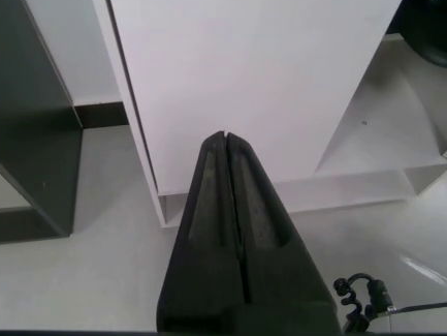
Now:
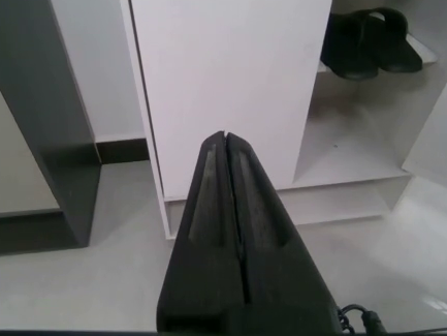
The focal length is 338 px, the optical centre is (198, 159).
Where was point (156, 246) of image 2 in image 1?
[150, 234]
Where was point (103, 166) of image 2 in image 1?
[85, 132]
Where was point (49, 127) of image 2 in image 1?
[6, 110]
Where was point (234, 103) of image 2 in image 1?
[254, 93]
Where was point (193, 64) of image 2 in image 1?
[199, 45]
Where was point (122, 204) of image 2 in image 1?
[109, 180]
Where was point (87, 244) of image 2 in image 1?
[70, 232]
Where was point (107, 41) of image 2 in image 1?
out of view
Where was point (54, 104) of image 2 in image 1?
[11, 76]
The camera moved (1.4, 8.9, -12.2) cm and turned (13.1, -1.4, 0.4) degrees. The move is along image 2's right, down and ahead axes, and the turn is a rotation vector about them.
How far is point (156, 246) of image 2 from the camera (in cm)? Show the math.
Match in image 1: (150, 234)
Lens distortion: small
Without the rotation = (150, 234) rotated by (-13.1, 1.4, -0.4) degrees = (156, 321)
Parallax in y = 321 − 246 = 75 px
Pixels from centre = 321 − 159 = 162 px
Depth = (focal length × move down − pixels from centre × move ahead) ÷ parallax = (338 × 8.9 − 162 × (-12.2)) ÷ 75 = (3008.2 − (-1976.4)) ÷ 75 = 4984.6 ÷ 75 = 66.5 cm
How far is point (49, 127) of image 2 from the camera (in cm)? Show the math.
Match in image 1: (6, 110)
Lens distortion: small
Without the rotation = (6, 110) rotated by (-13.1, 1.4, -0.4) degrees = (18, 189)
Parallax in y = 189 − 127 = 62 px
Pixels from centre = 189 − 159 = 30 px
Depth = (focal length × move down − pixels from centre × move ahead) ÷ parallax = (338 × 8.9 − 30 × (-12.2)) ÷ 62 = (3008.2 − (-366)) ÷ 62 = 3374.2 ÷ 62 = 54.4 cm
